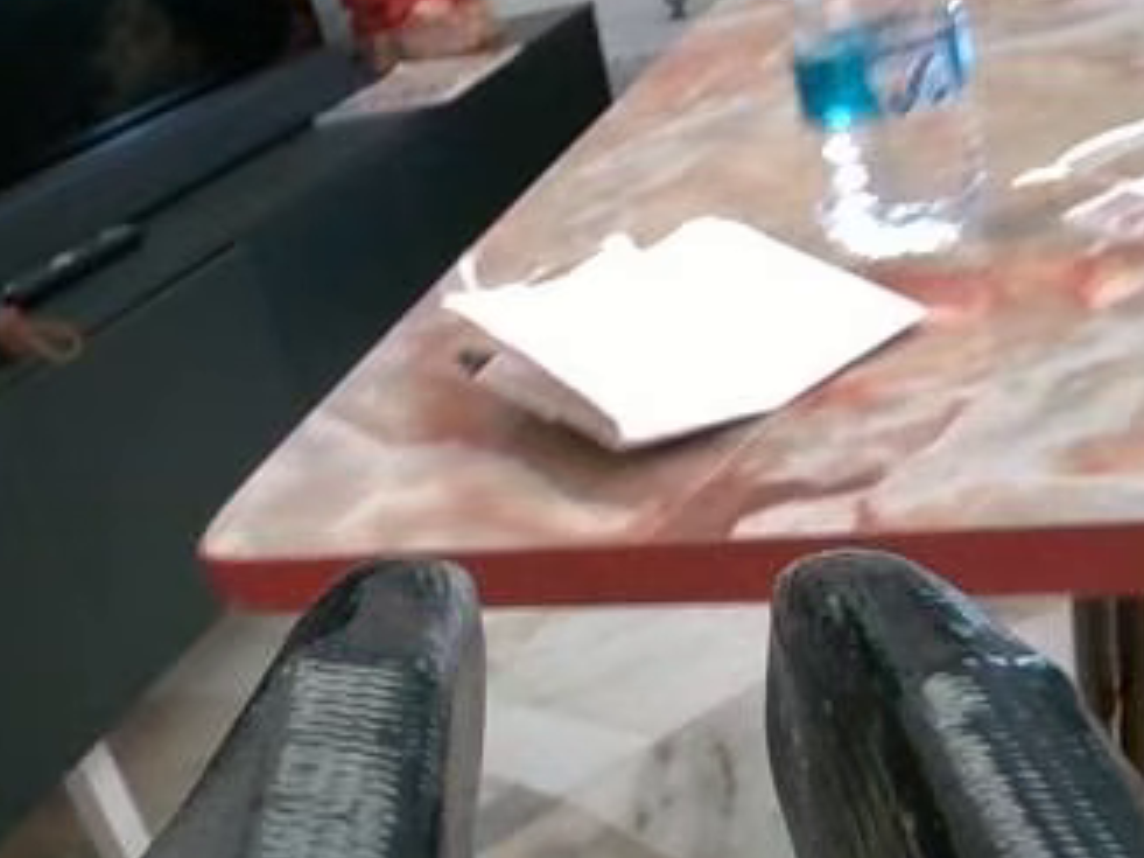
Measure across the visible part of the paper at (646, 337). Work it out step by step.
Physical size ≈ 11.2 cm
Endpoints: (486, 384), (855, 276)
Size in the image = √((855 − 486)² + (384 − 276)²) = 384 px
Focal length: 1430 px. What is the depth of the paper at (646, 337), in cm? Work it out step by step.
Depth = focal length × physical size ÷ size in the image = 1430 × 11.2 ÷ 384 = 41.7 cm
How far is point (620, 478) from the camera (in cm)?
37.9
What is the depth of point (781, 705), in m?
0.097
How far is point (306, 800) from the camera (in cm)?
6.3
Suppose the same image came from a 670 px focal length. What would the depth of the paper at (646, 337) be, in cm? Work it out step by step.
Depth = focal length × physical size ÷ size in the image = 670 × 11.2 ÷ 384 = 19.5 cm
